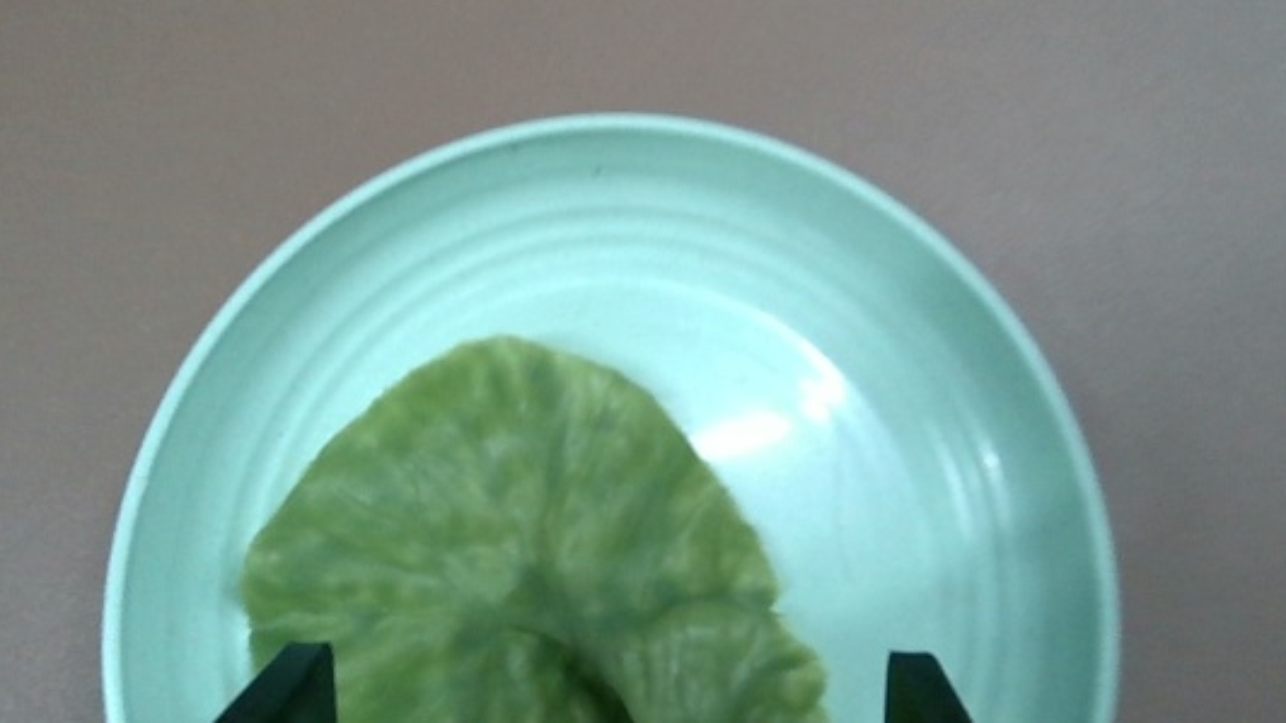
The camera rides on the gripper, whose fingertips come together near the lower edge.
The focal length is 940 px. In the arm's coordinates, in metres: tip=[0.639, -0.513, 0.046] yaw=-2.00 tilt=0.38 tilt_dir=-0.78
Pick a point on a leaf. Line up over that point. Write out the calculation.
Leaf: at (542, 622)
Going straight down, the gripper lands at: (603, 684)
Offset right in the picture ~ -0.012 m
Offset up in the picture ~ 0.012 m
Picture right, in the arm's axes = (cos(yaw), sin(yaw)) = (cos(-2.00), sin(-2.00)) = (-0.416, -0.909)
Picture up, in the arm's axes = (-sin(yaw), cos(yaw)) = (0.909, -0.416)
Move = offset right * picture right + offset up * picture up = -0.012 * (-0.416, -0.909) + 0.012 * (0.909, -0.416) = (0.016, 0.006) m
Goal = tip + move = (0.639, -0.513) + (0.016, 0.006) = (0.655, -0.507) m
Length of the move = sqrt(0.016**2 + 0.006**2) = 0.017 m
Lined up to begin with (within 0.02 m)? 0.017 < 0.02, so yes
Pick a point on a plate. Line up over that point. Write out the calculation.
Plate: at (907, 356)
Going straight down, the gripper lands at: (603, 684)
Offset right in the picture ~ 0.072 m
Offset up in the picture ~ 0.070 m
Picture right, in the arm's axes = (cos(yaw), sin(yaw)) = (cos(-2.00), sin(-2.00)) = (-0.416, -0.909)
Picture up, in the arm's axes = (-sin(yaw), cos(yaw)) = (0.909, -0.416)
Move = offset right * picture right + offset up * picture up = 0.072 * (-0.416, -0.909) + 0.070 * (0.909, -0.416) = (0.034, -0.095) m
Goal = tip + move = (0.639, -0.513) + (0.034, -0.095) = (0.673, -0.608) m
Length of the move = sqrt(0.034**2 + (-0.095)**2) = 0.101 m
Lined up to begin with (within 0.02 m)? 0.101 >= 0.02, so no
